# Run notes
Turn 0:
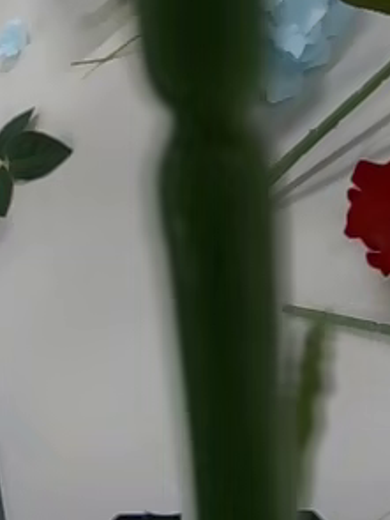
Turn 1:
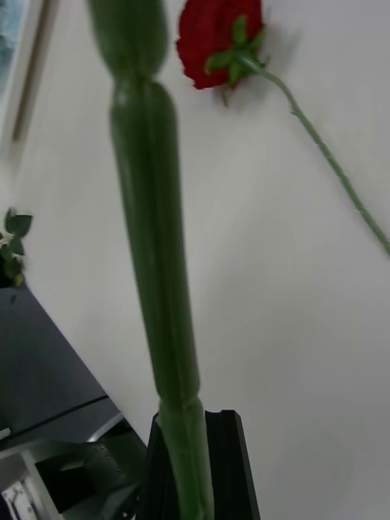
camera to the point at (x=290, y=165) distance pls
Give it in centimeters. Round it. 30 centimetres
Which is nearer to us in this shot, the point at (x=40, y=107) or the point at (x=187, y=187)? the point at (x=187, y=187)
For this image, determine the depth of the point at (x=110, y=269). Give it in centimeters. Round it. 48 centimetres
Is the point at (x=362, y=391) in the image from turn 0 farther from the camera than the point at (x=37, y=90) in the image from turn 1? no
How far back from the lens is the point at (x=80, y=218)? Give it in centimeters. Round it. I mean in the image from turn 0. 56 centimetres
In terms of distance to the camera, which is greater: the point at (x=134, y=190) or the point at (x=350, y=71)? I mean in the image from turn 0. the point at (x=134, y=190)
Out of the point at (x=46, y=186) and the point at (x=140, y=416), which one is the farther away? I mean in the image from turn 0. the point at (x=46, y=186)
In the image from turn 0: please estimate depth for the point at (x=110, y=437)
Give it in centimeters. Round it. 45 centimetres
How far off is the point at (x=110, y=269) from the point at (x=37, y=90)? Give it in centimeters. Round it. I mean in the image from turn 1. 40 centimetres
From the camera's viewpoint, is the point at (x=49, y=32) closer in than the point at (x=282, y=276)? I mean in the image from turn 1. no
